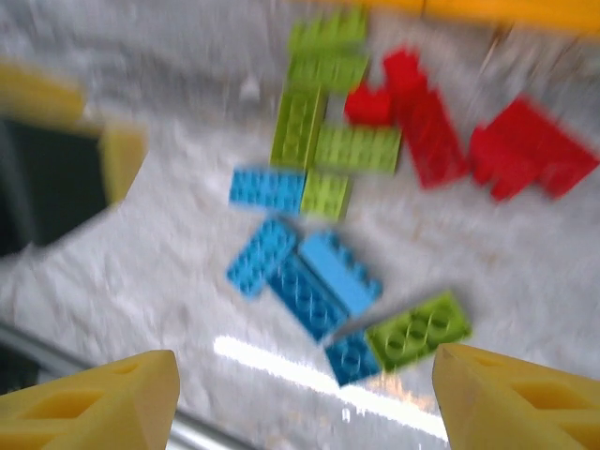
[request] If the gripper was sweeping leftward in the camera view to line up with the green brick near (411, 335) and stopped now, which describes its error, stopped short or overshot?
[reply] overshot
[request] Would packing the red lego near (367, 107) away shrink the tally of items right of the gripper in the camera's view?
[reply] yes
